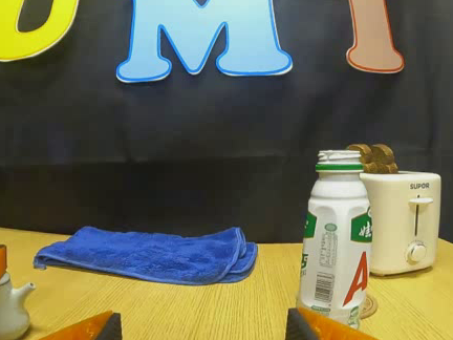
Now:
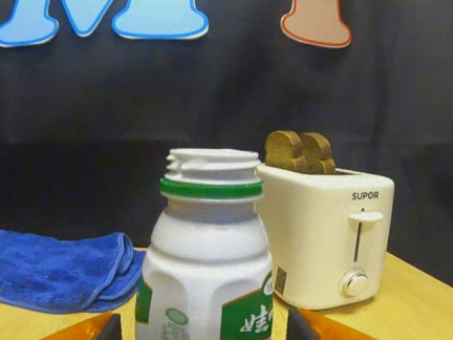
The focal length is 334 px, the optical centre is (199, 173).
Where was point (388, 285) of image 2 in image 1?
[442, 259]
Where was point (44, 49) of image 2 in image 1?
[161, 84]
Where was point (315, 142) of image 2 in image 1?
[381, 151]
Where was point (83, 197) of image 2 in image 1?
[201, 203]
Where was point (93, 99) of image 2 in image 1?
[207, 124]
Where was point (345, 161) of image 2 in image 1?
[406, 164]
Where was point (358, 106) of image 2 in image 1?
[413, 120]
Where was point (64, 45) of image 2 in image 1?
[177, 81]
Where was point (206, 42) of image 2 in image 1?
[290, 75]
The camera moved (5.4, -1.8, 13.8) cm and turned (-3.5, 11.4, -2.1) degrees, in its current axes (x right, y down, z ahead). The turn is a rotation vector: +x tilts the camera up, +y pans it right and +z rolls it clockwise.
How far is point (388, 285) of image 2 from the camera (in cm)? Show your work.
In image 1: (442, 259)
Lens distortion: too large to triangulate
Depth by eye ≈ 36.0 cm
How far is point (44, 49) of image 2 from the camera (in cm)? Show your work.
In image 1: (161, 84)
Lens distortion: too large to triangulate
Depth by eye ≈ 44.4 cm
